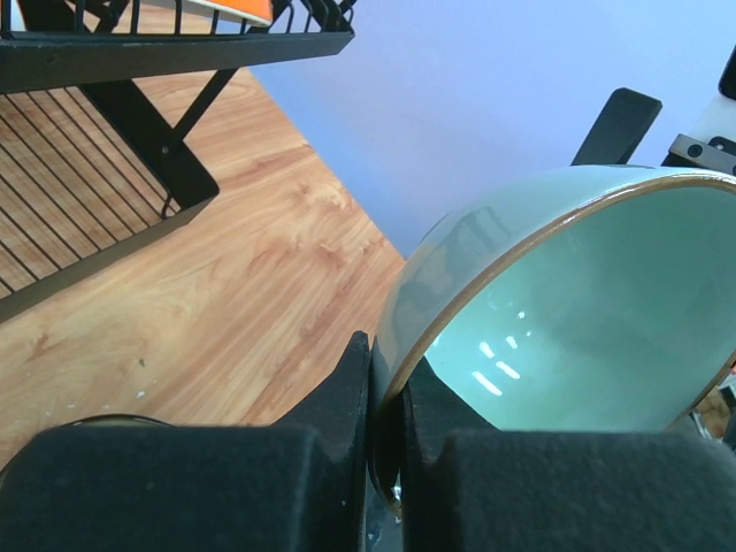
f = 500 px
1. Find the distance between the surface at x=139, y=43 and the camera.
164 mm
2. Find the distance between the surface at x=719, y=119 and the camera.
220 mm
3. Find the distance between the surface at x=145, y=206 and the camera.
458 mm
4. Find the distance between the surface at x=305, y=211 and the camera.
656 mm
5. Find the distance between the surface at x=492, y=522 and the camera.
31 mm
